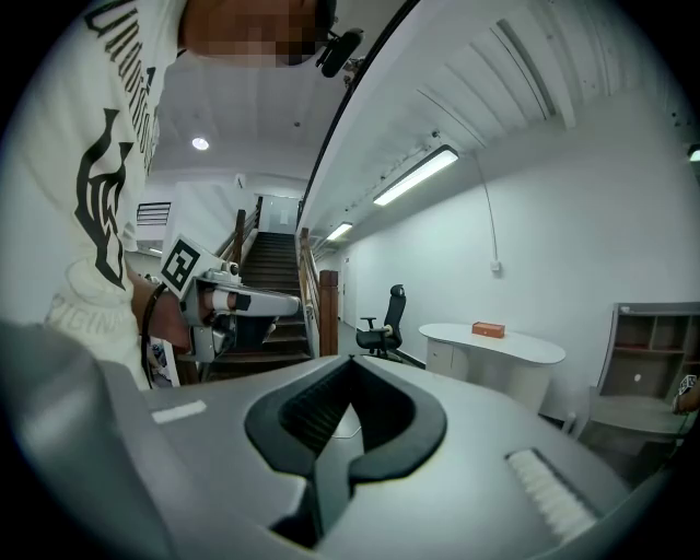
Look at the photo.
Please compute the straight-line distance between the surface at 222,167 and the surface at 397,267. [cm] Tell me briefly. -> distance from the surface at 222,167 to the surface at 397,267 is roughly 580.7 cm
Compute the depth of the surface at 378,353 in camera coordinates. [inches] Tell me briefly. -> The surface at 378,353 is at a depth of 87.4 in.
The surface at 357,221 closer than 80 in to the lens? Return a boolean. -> False
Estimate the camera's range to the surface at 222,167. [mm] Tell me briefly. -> Relative to the camera, the surface at 222,167 sits at a depth of 3764 mm.
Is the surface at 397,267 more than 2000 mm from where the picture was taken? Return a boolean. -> True
